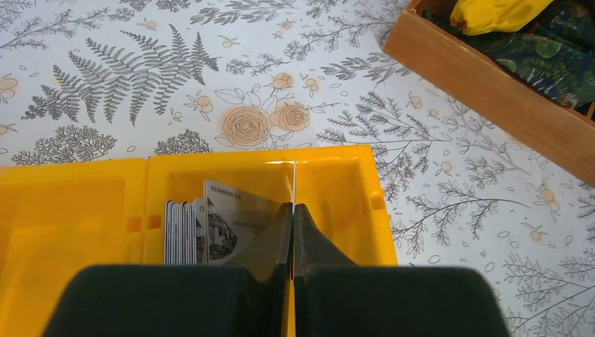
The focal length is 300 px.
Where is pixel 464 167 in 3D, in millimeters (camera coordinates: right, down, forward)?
(146, -4, 265)

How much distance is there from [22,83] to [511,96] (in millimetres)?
410

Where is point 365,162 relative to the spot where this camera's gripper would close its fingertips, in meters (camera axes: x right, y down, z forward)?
(0.039, -0.024, 0.018)

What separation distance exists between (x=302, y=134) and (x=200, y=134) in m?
0.084

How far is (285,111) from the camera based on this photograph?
10.43 inches

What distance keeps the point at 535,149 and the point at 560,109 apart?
0.050 m

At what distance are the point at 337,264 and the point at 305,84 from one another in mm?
226

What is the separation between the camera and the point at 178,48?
0.278 meters

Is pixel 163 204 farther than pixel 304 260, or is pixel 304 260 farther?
pixel 163 204

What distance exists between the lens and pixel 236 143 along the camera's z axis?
0.248 metres

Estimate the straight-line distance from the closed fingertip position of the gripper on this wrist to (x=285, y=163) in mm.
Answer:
28

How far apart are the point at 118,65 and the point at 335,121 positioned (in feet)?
0.646

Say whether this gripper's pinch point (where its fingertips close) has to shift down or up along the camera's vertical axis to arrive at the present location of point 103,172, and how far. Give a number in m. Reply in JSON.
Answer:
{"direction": "up", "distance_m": 0.018}

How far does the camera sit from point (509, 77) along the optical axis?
0.246 metres

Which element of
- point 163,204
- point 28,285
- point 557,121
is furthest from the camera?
point 557,121

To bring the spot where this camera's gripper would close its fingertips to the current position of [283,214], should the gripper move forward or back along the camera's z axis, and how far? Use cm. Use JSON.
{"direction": "back", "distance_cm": 2.4}

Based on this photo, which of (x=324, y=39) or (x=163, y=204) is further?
(x=324, y=39)

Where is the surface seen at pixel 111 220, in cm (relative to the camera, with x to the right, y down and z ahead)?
(-13.2, 3.4, 21.0)

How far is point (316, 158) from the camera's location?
165mm

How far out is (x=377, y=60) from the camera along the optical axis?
0.301 m

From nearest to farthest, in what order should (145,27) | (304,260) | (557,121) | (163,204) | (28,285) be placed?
(304,260)
(163,204)
(28,285)
(557,121)
(145,27)

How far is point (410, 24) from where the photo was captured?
26.5cm

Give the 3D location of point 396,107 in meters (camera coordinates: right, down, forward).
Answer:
(0.091, -0.060, 0.280)

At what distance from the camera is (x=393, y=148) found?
263 mm

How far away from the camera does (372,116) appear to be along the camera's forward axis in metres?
0.274

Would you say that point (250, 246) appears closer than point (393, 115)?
Yes

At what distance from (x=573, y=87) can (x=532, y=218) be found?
10.8cm
